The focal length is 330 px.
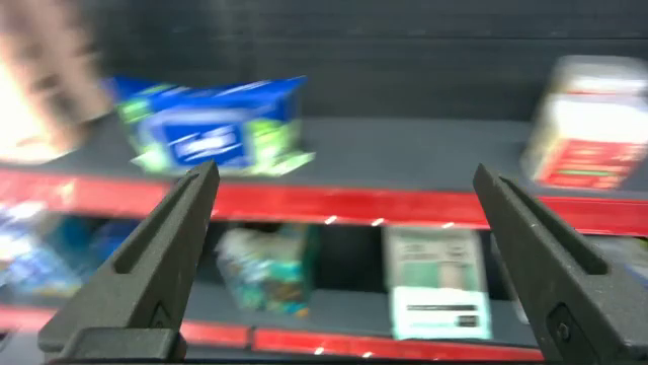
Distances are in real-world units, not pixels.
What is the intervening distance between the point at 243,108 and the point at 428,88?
0.33 meters

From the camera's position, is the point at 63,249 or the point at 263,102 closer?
the point at 263,102

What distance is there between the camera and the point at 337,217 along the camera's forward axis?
1.233ft

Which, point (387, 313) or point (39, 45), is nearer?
point (39, 45)

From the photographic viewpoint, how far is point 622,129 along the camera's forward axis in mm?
299

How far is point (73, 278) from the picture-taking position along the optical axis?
71.0 cm

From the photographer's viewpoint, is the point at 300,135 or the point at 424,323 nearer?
the point at 300,135

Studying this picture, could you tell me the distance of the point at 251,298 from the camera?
0.64 m

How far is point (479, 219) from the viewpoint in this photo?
356mm

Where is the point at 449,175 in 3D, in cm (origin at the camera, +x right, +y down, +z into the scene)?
(14.4, -1.4, 37.1)

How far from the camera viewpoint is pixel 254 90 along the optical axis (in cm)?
33.0

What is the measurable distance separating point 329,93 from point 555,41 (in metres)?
0.38

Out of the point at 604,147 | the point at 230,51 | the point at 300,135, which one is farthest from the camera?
the point at 230,51

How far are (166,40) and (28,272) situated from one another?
1.915ft

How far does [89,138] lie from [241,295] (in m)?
0.37

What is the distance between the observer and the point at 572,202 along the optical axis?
343 mm

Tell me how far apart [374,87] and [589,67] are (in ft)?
0.90

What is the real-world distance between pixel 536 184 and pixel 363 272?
458mm

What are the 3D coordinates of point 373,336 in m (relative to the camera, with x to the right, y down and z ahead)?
(0.102, 0.282, 0.639)

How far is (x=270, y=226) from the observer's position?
0.59m

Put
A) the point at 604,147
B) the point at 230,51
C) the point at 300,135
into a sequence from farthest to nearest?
the point at 230,51 > the point at 300,135 > the point at 604,147

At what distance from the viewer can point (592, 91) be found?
0.38m

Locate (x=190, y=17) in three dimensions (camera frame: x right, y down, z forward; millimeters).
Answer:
(-214, -284, 556)
